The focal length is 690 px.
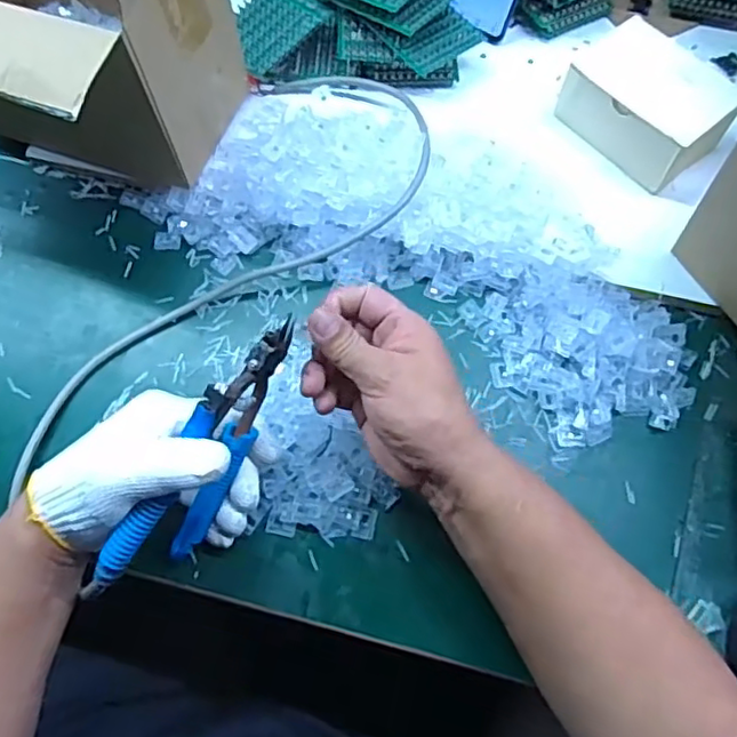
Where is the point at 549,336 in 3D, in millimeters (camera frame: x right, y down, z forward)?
(139, -27, 534)

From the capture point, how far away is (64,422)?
0.518 m

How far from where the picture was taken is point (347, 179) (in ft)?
1.777

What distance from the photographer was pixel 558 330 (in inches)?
20.92

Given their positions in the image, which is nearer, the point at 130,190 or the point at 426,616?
the point at 426,616

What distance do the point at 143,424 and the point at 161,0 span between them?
0.930ft

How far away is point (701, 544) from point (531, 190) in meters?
0.285

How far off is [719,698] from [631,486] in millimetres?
154

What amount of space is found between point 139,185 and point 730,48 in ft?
1.854

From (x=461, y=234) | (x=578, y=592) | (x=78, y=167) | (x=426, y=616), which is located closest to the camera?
(x=578, y=592)

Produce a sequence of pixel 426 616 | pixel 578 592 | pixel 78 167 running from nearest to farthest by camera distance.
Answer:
pixel 578 592 < pixel 426 616 < pixel 78 167

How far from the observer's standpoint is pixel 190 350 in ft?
1.779

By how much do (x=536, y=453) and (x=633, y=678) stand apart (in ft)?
0.543

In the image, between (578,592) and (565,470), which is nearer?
(578,592)

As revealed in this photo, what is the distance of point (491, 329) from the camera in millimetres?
546

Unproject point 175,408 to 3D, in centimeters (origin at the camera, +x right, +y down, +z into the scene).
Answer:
(-12.2, 2.4, 44.0)

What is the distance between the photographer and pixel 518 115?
1.946 ft

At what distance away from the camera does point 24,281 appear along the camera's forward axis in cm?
55.8

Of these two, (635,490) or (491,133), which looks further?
(491,133)

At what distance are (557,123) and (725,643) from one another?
42.1 cm

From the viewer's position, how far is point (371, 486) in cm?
50.3

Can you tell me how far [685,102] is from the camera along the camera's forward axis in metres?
0.538

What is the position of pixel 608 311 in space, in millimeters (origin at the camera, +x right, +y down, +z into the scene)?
(184, -46, 527)
